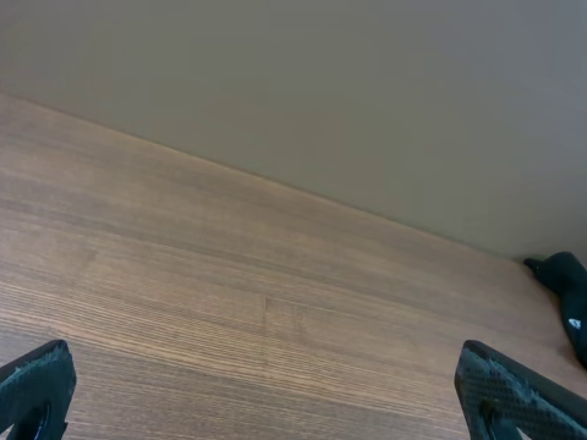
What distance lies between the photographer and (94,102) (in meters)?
0.546

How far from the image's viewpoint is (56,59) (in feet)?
1.674

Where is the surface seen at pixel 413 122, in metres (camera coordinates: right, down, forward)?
(0.177, -0.144, 0.598)

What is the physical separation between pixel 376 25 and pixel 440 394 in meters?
0.438

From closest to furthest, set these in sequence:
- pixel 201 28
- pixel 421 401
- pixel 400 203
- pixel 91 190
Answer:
pixel 421 401 < pixel 91 190 < pixel 201 28 < pixel 400 203

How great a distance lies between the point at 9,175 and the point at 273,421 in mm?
353

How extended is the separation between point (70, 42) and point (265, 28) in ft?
0.846

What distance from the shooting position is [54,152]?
0.455 meters

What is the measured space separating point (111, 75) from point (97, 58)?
0.027m

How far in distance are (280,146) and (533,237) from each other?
19.43 inches

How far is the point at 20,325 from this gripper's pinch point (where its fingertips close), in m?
0.248

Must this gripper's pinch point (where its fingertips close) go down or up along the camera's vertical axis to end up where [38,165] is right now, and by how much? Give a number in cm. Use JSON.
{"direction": "up", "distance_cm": 9.5}

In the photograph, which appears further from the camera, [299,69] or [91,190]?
[299,69]

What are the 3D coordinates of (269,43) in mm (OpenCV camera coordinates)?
(-32, -233, 521)

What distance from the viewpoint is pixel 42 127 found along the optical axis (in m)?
0.494

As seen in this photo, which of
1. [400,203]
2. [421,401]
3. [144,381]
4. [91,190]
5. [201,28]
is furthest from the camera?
[400,203]

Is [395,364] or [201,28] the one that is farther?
[201,28]

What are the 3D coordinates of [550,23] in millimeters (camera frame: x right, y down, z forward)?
(333, -255, 532)

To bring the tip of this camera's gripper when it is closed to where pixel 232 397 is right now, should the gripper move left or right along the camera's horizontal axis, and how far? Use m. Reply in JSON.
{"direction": "left", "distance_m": 0.037}

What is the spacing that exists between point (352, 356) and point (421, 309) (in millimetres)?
155

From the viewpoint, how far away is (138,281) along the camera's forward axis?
33.9 cm

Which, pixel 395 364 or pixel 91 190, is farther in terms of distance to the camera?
pixel 91 190

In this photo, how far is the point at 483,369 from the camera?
0.284 ft

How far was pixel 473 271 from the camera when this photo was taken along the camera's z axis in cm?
64.6

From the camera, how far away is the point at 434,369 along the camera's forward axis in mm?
401

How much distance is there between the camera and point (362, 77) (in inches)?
21.86

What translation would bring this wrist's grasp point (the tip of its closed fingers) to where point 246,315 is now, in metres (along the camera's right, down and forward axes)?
(-0.036, 0.053, 0.263)
